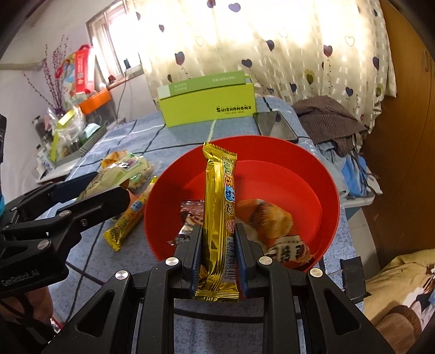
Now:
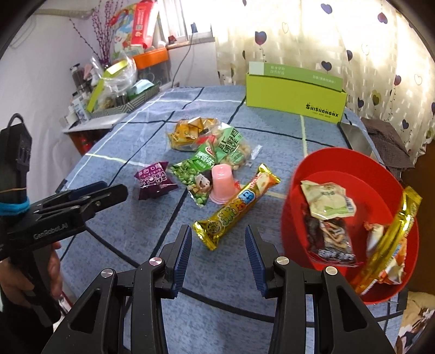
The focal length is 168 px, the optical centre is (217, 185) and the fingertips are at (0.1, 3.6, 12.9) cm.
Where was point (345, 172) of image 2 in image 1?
[246, 159]
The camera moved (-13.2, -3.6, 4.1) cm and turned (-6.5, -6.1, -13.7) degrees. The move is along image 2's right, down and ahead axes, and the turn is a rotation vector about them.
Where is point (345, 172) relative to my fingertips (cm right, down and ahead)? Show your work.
Same point in image 1: (246, 159)
Lens distortion: too large to triangulate
Depth ≈ 21.5 cm
Right of the camera ≈ 21.2 cm
Down from the camera ≈ -2.1 cm
From the fingertips = (right, down, depth) - fingertips = (21.2, -2.1, 21.5) - (0.1, 3.6, 12.9) = (21.1, -5.7, 8.6) cm
Between the fingers? no
